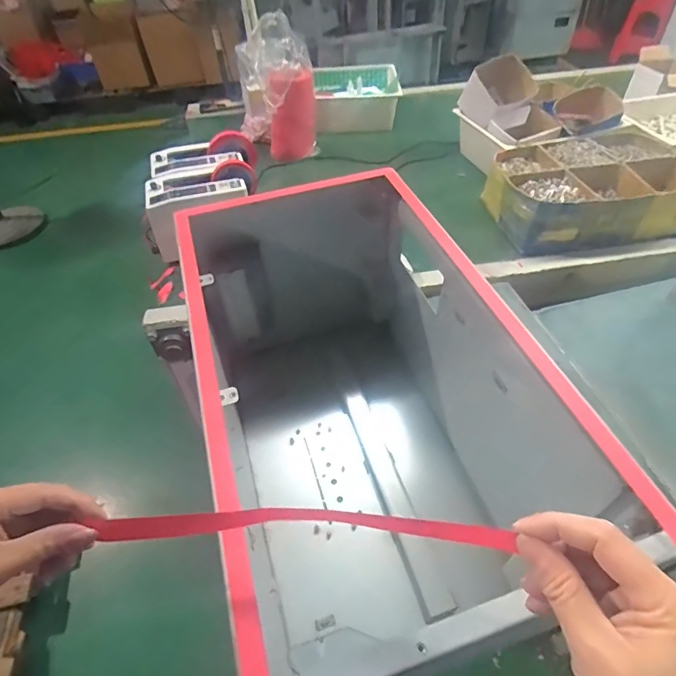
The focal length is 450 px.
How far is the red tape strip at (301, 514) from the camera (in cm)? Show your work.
Opposite edges: (87, 520), (515, 534)
Physical size ≈ 25.5 cm
Size in pixels = √((515 - 87)² + (534 - 520)²) = 428 px
Depth = focal length · physical size / size in pixels = 450 · 25.5 / 428 = 26.8 cm
